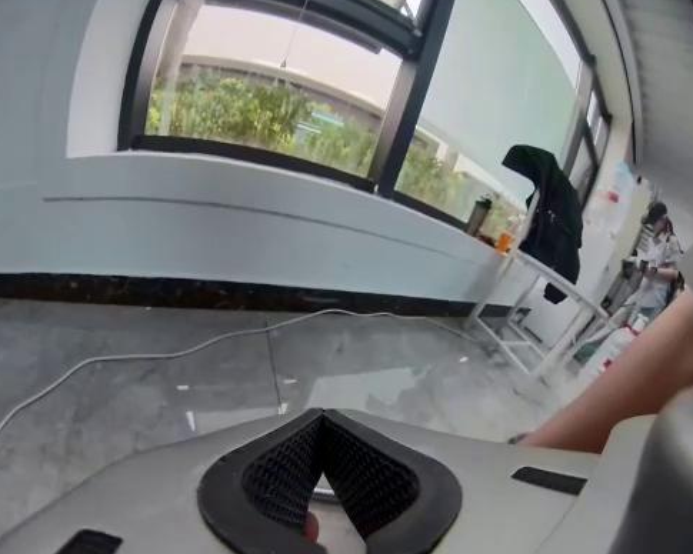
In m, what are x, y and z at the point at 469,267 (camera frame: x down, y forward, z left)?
(-0.047, 0.876, -0.519)

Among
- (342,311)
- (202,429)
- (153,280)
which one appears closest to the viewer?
(202,429)

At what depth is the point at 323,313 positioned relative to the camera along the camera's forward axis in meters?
0.674

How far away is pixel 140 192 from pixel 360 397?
65.6 cm

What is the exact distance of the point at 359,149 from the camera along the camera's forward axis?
826 millimetres

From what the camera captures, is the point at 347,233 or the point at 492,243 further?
the point at 492,243

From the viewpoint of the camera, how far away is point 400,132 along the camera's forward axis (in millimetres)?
736

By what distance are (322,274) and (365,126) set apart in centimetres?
63.7

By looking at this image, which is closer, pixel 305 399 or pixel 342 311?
pixel 305 399

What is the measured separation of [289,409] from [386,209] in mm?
542

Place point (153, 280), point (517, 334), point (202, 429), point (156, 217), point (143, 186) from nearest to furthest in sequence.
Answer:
point (202, 429) → point (143, 186) → point (156, 217) → point (153, 280) → point (517, 334)

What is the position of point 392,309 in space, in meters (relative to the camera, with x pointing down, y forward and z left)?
(0.117, 0.796, -0.171)

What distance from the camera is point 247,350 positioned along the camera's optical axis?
0.442 m

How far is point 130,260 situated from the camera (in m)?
0.365

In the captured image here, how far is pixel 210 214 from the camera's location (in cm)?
41.5

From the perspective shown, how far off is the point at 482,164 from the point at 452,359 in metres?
1.045

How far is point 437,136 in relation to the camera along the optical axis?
90.3cm

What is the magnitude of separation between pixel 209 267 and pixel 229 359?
0.229 m

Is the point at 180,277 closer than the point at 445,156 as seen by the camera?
Yes

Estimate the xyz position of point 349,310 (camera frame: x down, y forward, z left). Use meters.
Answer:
(0.111, 0.712, -0.011)

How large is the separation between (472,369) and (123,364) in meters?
0.994

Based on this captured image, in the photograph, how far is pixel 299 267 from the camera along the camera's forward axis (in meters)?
0.571

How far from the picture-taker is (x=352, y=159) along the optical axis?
2.743 feet
